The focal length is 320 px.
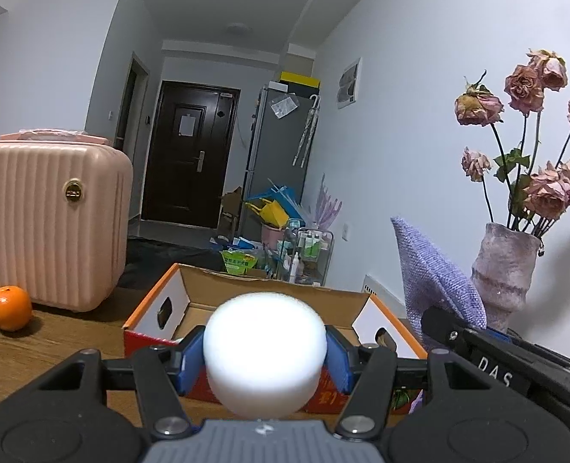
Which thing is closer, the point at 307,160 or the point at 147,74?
the point at 307,160

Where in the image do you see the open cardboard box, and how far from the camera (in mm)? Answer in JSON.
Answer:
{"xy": [374, 315], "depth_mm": 479}

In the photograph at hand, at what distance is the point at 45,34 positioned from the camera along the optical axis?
1.82 metres

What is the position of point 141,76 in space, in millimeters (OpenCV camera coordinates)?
(-1794, -2020, 3443)

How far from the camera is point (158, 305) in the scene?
36.1 cm

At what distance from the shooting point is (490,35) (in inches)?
30.53

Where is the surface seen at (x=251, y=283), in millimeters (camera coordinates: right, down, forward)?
(-53, 82, 497)

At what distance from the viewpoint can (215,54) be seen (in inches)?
157.25

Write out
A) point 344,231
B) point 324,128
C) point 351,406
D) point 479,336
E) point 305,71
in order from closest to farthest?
point 351,406
point 479,336
point 344,231
point 324,128
point 305,71

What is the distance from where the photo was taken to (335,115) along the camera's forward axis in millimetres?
2388

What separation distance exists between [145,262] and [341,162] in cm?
149.6

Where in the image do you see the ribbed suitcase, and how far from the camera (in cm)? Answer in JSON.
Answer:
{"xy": [37, 221], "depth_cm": 32.5}

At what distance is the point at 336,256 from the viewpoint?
1.99 metres

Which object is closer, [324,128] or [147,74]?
[324,128]

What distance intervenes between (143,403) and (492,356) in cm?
14.3

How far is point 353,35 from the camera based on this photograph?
2.16 m

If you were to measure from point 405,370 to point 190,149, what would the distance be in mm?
4727

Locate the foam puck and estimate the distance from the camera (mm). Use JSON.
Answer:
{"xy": [266, 353], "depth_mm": 114}

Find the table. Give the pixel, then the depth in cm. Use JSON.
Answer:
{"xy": [54, 353], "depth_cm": 27.8}

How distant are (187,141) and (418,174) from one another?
3872 millimetres

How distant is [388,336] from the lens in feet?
1.37
